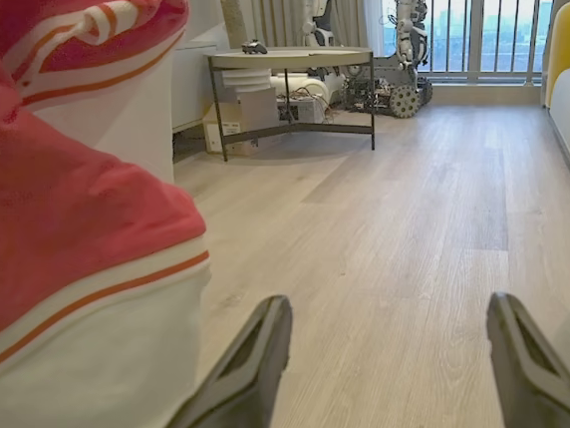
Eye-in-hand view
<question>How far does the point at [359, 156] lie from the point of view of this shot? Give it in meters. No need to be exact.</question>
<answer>Approx. 2.36 meters</answer>
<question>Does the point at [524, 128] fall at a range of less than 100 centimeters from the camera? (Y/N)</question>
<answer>N</answer>
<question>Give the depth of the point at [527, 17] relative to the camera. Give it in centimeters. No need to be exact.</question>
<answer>Approx. 339 centimeters</answer>
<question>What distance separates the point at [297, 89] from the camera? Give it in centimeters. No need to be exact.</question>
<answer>Approx. 308 centimeters</answer>
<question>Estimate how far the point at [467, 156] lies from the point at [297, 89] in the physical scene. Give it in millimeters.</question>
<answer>Approx. 1242 millimeters</answer>
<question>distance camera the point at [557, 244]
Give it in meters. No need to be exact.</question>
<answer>Approx. 1.29 meters</answer>
